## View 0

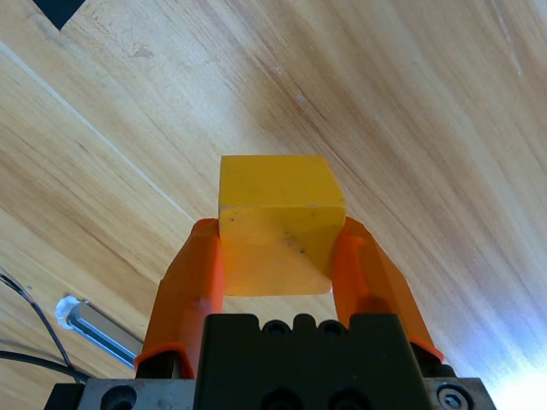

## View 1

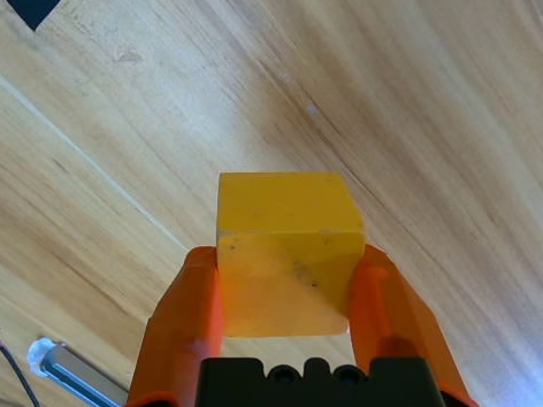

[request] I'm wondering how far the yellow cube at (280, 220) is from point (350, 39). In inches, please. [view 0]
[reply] 4.6
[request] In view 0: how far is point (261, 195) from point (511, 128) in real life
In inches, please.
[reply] 6.6
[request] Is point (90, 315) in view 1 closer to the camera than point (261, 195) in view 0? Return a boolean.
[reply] False
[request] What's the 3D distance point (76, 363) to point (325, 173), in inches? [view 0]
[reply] 11.7
